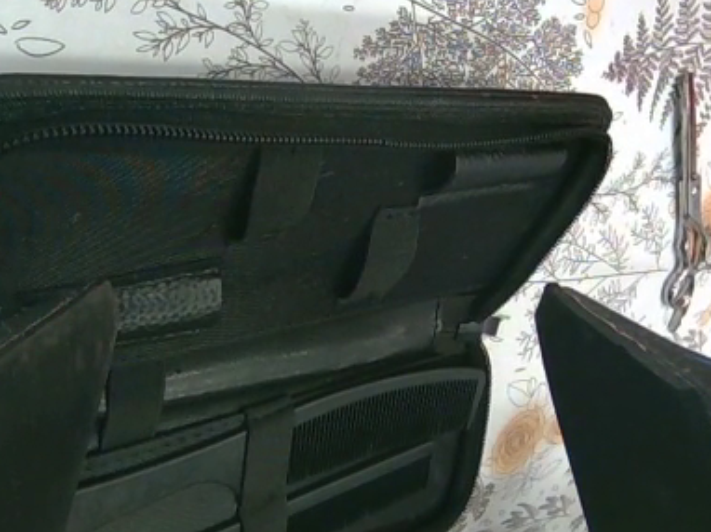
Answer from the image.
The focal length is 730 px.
The distance separating the scissors at pixel (x=702, y=248) from the fingertips is 13.7 inches.
The approach-axis offset between the TCP and the case at pixel (x=308, y=248) is 1.9 inches.
